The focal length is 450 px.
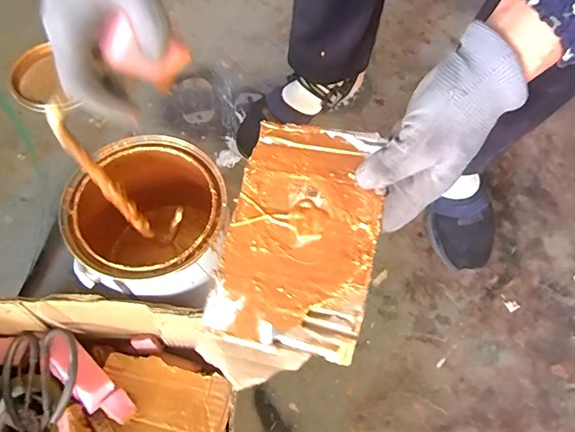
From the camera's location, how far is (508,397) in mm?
601

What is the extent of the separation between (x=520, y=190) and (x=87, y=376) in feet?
2.320

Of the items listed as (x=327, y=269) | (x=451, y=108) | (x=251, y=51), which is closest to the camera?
(x=451, y=108)

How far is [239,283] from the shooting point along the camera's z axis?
321mm

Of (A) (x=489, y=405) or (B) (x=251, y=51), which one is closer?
(A) (x=489, y=405)

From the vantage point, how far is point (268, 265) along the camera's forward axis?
1.062ft

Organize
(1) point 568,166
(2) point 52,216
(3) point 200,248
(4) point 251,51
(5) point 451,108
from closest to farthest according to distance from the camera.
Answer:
1. (5) point 451,108
2. (3) point 200,248
3. (2) point 52,216
4. (1) point 568,166
5. (4) point 251,51

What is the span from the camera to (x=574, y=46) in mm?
269

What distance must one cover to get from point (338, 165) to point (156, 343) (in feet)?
1.112

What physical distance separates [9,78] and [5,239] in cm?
30.6

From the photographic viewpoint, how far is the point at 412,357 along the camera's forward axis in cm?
62.3

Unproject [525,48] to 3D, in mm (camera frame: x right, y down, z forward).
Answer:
(143, -101, 273)

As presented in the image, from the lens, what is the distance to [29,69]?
811mm

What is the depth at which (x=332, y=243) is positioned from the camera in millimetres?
324

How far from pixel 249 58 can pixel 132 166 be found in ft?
1.358

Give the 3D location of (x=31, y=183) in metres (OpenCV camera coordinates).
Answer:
(-0.401, -0.051, 0.709)

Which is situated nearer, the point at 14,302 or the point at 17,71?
the point at 14,302

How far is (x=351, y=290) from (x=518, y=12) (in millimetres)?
203

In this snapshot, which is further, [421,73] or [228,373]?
[421,73]

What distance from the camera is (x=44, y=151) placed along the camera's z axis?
0.723 m

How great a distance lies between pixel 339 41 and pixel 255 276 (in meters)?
0.436

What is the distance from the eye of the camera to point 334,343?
301mm

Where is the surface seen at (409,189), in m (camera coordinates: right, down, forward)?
(0.084, -0.018, 0.314)
